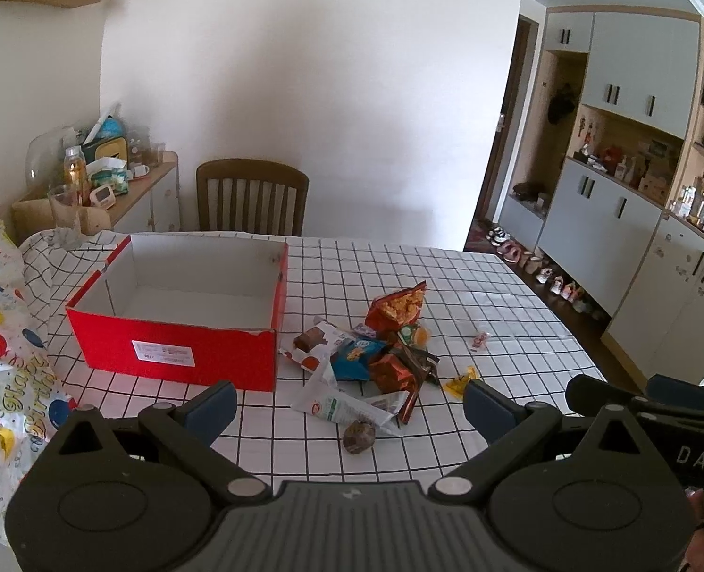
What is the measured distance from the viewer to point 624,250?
1.746m

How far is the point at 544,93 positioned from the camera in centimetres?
247.1

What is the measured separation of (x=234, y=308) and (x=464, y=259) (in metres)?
0.546

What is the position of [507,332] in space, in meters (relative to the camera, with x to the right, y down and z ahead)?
(0.285, 0.084, 0.601)

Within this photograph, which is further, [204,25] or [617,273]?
[617,273]

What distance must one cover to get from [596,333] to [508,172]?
1662mm

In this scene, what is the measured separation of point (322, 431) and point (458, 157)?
4.262 ft

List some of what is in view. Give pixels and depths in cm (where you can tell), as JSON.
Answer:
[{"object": "balloon-print bag", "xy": [5, 362]}, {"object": "small round brown sweet", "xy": [360, 436], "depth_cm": 35.5}, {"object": "white pouch", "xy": [350, 404], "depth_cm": 38.2}, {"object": "open red box", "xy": [180, 348], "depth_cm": 36.6}, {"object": "blue packet", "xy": [355, 357], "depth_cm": 44.8}, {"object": "orange-red chip bag", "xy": [398, 306], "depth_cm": 50.4}]

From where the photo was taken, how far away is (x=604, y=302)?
192.5cm

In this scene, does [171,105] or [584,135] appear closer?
[171,105]

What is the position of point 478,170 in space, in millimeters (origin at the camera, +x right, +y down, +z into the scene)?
(544, -502, 1409)

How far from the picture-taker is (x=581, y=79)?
2.165m

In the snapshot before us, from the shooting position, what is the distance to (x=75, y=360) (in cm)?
38.2

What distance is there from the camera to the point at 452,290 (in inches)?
27.43

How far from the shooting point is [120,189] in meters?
0.817

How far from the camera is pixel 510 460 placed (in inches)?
2.55

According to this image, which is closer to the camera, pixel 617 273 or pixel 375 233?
pixel 375 233

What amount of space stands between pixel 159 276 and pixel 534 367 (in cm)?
65.1
